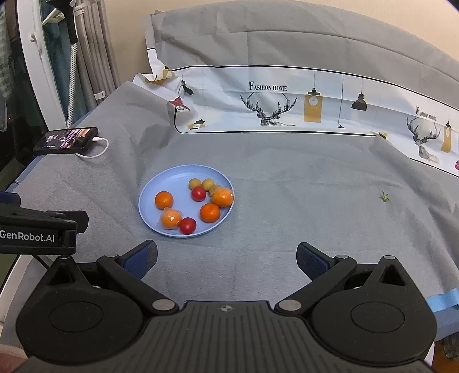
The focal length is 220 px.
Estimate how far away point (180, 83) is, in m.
0.64
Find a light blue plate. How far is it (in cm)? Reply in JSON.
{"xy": [172, 180], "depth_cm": 48.7}
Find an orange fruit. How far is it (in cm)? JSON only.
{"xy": [209, 213], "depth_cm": 40.0}
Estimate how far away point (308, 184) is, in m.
0.48
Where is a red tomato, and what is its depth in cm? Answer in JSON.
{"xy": [187, 227], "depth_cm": 38.0}
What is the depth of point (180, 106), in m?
0.62
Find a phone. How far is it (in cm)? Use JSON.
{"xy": [74, 140], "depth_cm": 34.9}
